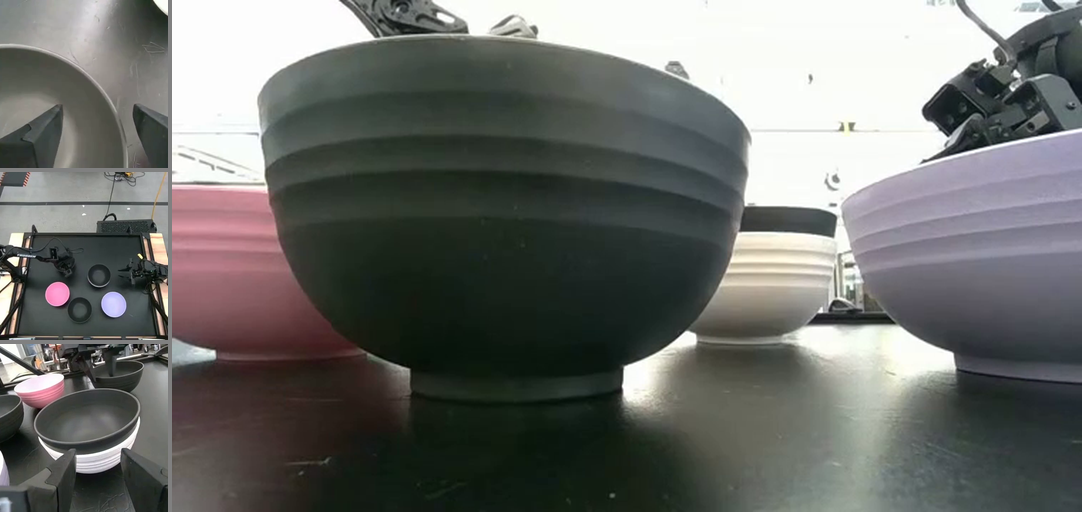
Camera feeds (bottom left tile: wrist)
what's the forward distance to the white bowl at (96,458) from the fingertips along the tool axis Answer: 0.062m from the fingertips.
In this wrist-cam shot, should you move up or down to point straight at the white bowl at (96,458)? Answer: I'd say down.
